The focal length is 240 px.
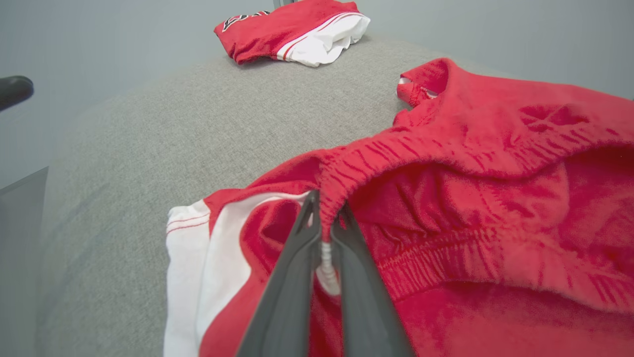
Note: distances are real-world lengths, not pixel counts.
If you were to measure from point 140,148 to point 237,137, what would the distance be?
9.8 cm

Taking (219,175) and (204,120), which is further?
(204,120)

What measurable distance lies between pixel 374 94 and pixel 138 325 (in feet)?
0.80

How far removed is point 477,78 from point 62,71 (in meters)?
0.88

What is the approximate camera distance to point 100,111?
0.980ft

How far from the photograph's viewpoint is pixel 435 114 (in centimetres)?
15.1

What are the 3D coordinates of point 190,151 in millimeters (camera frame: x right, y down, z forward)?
(-109, -22, 210)

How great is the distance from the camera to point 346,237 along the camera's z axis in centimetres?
7.4

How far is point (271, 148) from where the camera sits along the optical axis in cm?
19.6

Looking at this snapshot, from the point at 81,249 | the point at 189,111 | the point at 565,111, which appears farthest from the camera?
the point at 189,111

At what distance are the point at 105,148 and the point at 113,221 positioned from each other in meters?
0.11

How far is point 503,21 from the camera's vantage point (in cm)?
45.6

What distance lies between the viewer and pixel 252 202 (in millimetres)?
110

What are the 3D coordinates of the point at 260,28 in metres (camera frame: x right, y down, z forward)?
(-0.073, -0.195, 0.317)

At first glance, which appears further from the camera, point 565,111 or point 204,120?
point 204,120

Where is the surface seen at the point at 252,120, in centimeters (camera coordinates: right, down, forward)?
(-5.9, -5.2, 22.7)

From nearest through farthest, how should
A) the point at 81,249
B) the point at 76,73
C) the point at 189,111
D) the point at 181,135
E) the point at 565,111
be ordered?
the point at 565,111
the point at 81,249
the point at 181,135
the point at 189,111
the point at 76,73

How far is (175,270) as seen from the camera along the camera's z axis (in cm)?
13.3

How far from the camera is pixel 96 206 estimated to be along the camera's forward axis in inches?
7.57

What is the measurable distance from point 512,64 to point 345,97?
46.7 cm

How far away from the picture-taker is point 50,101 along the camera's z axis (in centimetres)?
54.6

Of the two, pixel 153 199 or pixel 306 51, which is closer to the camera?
pixel 153 199

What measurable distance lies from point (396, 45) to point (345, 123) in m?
0.20
